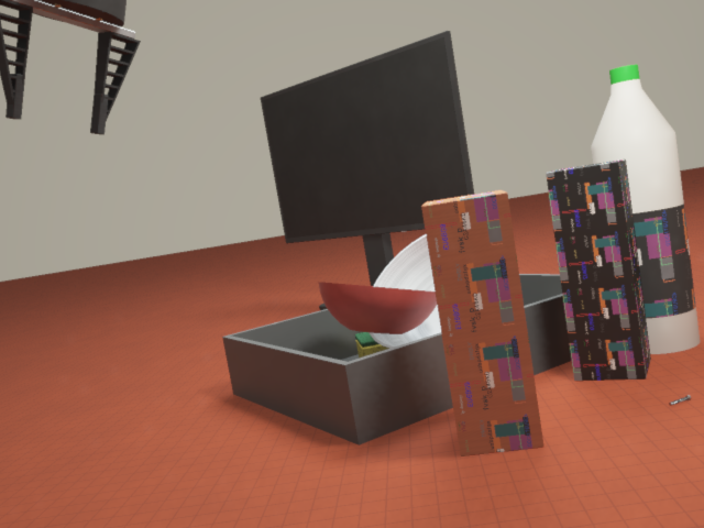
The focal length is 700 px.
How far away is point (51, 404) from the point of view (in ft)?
3.312

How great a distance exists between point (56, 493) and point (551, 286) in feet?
2.064

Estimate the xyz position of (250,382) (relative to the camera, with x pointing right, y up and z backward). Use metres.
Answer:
(-0.120, -0.140, -0.831)

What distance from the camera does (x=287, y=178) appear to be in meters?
1.556

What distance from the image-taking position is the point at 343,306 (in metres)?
0.781

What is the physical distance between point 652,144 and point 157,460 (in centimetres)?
59.5

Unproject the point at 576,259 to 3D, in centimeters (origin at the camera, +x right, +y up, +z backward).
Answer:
(22.2, 0.5, -68.6)

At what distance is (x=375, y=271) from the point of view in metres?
1.427

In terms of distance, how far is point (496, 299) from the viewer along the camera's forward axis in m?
0.547

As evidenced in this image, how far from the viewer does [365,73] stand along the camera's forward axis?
1331 mm

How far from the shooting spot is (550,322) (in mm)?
763

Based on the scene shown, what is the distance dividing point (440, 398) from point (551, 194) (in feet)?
0.752

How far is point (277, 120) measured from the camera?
154.2 cm

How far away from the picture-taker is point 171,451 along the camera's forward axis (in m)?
0.708

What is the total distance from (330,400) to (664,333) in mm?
370

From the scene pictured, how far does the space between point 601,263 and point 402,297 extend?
21.1 centimetres

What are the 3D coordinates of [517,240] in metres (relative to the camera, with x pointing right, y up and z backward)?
(0.512, 0.073, -2.152)

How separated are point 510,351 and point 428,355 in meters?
0.136
